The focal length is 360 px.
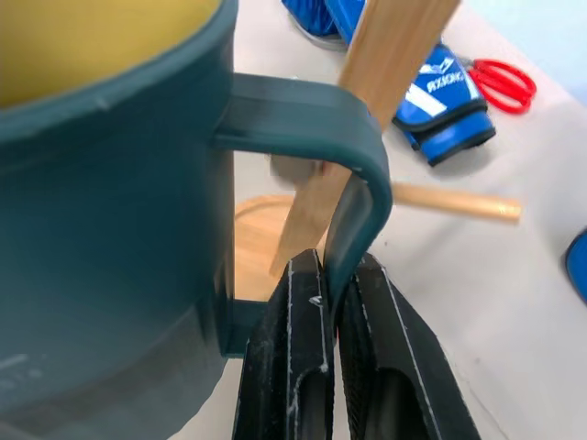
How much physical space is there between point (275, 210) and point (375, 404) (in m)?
0.208

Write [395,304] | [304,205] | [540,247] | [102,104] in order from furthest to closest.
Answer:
[540,247]
[304,205]
[395,304]
[102,104]

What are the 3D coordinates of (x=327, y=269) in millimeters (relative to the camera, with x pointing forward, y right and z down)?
(79, 9, 11)

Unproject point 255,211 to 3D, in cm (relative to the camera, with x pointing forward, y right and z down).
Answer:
(26.4, -2.4, -0.6)

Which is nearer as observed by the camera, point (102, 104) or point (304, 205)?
point (102, 104)

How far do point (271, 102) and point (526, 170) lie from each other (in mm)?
367

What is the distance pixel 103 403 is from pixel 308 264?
0.056m

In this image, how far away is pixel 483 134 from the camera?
0.302 metres

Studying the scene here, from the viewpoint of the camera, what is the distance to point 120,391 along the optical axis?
0.082 m

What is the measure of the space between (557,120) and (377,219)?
0.450 m

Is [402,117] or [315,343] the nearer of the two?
[315,343]

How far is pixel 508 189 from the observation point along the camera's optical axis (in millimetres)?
327

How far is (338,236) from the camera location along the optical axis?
2.93 inches

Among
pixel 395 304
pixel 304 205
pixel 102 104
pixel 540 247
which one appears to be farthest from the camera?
pixel 540 247

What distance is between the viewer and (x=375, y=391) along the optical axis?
0.061m

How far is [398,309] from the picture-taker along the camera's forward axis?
6.8 centimetres

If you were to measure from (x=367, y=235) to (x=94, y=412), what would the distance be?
0.074m

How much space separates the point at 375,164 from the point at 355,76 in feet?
0.159

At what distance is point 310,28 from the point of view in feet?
1.165

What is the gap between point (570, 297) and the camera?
0.923 feet

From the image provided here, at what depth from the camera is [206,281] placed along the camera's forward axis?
0.262 feet

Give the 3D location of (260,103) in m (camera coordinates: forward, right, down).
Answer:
(0.063, -0.005, -0.020)

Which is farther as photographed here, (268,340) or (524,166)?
(524,166)
